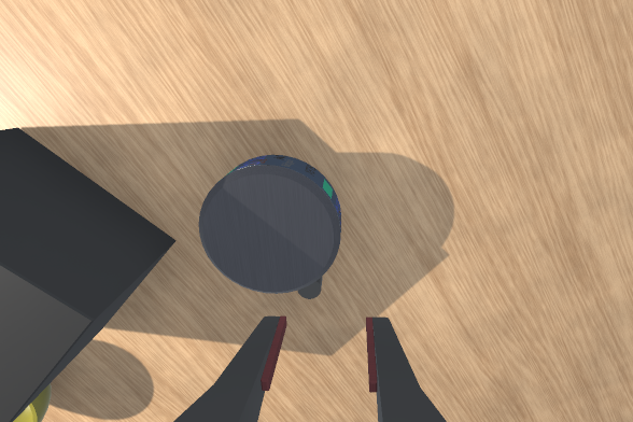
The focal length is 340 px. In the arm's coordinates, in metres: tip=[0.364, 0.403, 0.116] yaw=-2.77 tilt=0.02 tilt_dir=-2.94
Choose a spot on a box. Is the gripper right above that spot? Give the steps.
Box: pixel (59, 265)
Going straight down, the gripper lands at: (333, 229)
Gap right in the image: about -0.135 m
Gap up in the image: about -0.002 m
Image right, in the arm's axes = (cos(yaw), sin(yaw)) = (cos(-2.77), sin(-2.77)) = (-0.932, -0.363)
Image up, in the arm's axes = (-sin(yaw), cos(yaw)) = (0.363, -0.932)
Move = gap right * image right + gap up * image up = -0.135 * (-0.932, -0.363) + (-0.002) * (0.363, -0.932) = (0.125, 0.051) m
New position = tip + move = (0.364, 0.403) + (0.125, 0.051) = (0.489, 0.454) m
Distance to move = sqrt(0.125^2 + 0.051^2) = 0.135 m
Lined up (within 0.02 m)? 0.135 >= 0.02, so no
